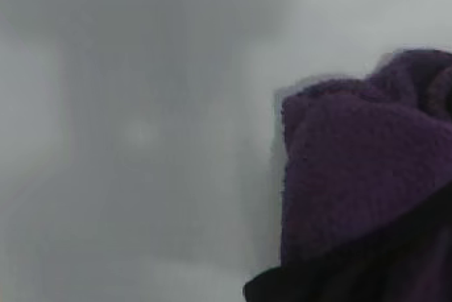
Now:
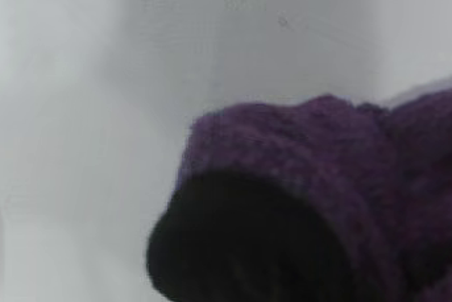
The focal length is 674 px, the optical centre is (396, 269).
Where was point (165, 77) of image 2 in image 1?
out of view
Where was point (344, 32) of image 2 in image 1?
out of view
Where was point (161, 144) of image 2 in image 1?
out of view
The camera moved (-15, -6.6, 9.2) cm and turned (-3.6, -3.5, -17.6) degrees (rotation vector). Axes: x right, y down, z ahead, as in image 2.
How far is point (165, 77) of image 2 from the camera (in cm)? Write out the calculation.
Match in image 1: out of view, so can't triangulate
Depth by eye ≈ 12.5 cm
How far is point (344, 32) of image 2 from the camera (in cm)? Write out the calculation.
Match in image 1: out of view, so can't triangulate
Depth by eye ≈ 11.8 cm
